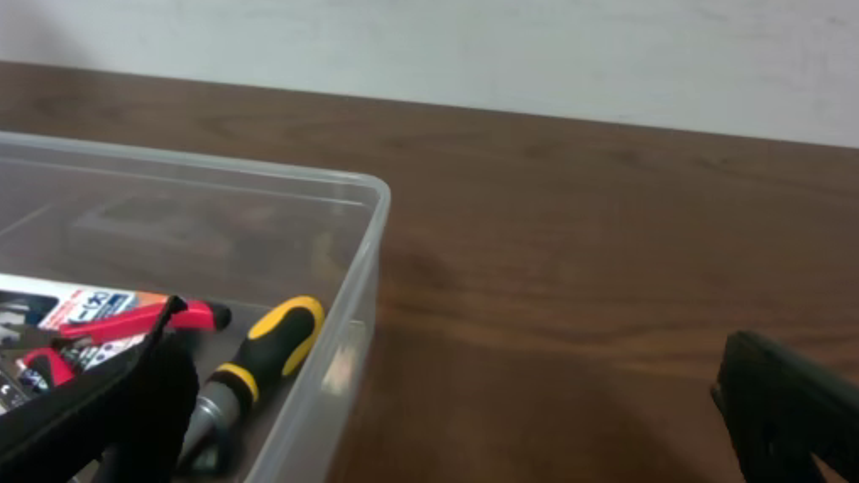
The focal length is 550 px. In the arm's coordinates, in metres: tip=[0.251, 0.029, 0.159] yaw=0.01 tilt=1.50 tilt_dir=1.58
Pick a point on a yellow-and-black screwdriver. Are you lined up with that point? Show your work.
Yellow-and-black screwdriver: at (281, 336)
Spot straight below the gripper: below the image
Offset right in the image ≈ -0.086 m
Offset up in the image ≈ 0.141 m
Image right, in the arm's axes = (cos(yaw), sin(yaw)) = (cos(0.01), sin(0.01)) = (1.000, 0.010)
Image up, in the arm's axes = (-sin(yaw), cos(yaw)) = (-0.010, 1.000)
Move = offset right · image right + offset up · image up = -0.086 · (1.000, 0.010) + 0.141 · (-0.010, 1.000) = (-0.087, 0.140) m
Target = tip + move = (0.251, 0.029) + (-0.087, 0.140) = (0.164, 0.169) m
Length of the move = √((-0.087)² + 0.140²) = 0.165 m
Lined up (within 0.02 m)? 0.165 ≥ 0.02, so no
